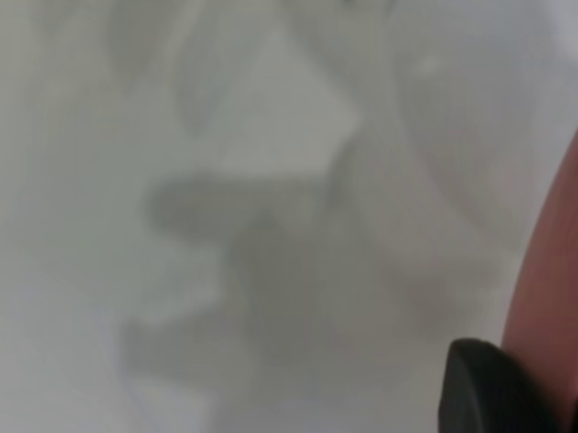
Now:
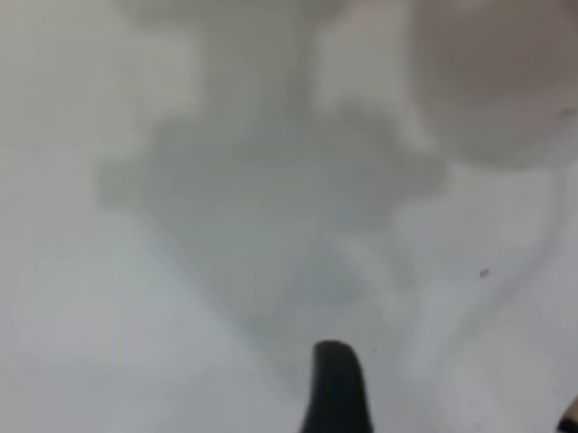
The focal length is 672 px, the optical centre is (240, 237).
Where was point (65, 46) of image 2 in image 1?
[79, 371]
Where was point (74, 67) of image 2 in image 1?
[90, 386]
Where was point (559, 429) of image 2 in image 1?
out of view
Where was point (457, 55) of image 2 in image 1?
[416, 296]
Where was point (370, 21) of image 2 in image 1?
[332, 286]
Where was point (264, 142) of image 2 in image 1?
[269, 409]
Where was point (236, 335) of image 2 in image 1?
out of view
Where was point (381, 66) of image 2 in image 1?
[353, 320]
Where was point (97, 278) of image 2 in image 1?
out of view
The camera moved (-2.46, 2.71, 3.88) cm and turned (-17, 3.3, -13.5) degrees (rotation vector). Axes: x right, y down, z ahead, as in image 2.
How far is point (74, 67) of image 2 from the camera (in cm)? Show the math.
Same point in image 1: (90, 386)
Lens distortion: small
With the camera's turn undone = (90, 386) rotated by (17, -3.3, 13.5) degrees = (44, 143)
Shift in y = 143 − 67 = 76 px
Pixels from centre = 143 − 237 = -94 px
Depth = (focal length × move down − pixels from centre × move ahead) ÷ shift = (672 × 2.71 − (-94) × 3.88) ÷ 76 = (1821.12 − (-364.72)) ÷ 76 = 2185.84 ÷ 76 = 28.8 cm
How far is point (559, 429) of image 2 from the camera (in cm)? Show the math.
Same point in image 1: out of view, so can't triangulate
Depth ≈ 36.6 cm
